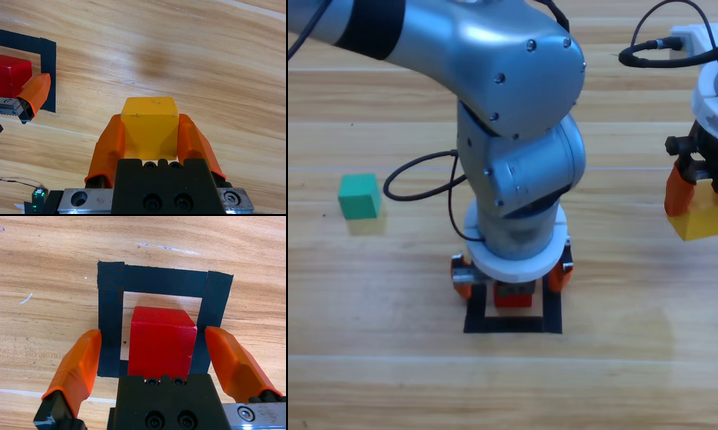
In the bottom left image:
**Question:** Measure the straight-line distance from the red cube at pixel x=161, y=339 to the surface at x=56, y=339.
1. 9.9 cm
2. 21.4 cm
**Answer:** 1

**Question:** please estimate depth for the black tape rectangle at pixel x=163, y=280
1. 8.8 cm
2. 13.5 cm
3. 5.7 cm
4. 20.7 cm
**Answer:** 2

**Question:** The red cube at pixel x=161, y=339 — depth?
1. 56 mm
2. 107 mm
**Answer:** 2

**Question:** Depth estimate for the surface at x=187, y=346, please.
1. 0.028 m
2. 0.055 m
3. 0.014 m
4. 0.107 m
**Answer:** 4

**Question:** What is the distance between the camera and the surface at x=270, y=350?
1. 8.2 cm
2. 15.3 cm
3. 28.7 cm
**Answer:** 2

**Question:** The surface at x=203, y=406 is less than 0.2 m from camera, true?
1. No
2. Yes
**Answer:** 2

